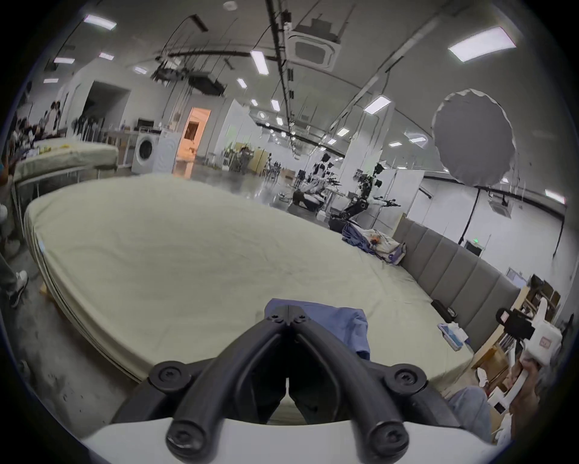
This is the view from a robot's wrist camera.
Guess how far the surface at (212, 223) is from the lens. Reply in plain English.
0.64 meters or so.
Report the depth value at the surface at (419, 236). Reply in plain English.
The surface at (419, 236) sits about 1.00 meters away.
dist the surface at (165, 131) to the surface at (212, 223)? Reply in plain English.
approx 2.59 meters
